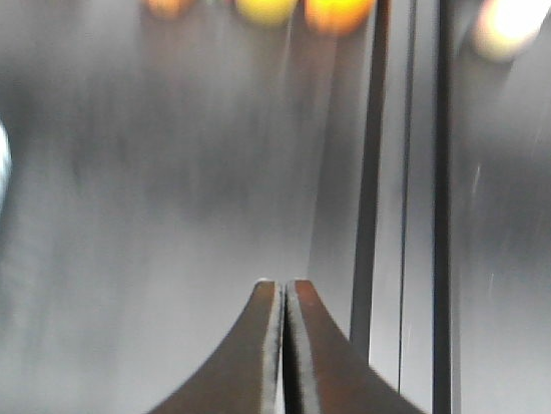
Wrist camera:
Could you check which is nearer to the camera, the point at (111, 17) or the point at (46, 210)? The point at (46, 210).
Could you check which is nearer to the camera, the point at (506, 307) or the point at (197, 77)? The point at (506, 307).
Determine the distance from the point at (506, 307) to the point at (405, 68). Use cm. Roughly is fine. Approx. 26 centimetres.
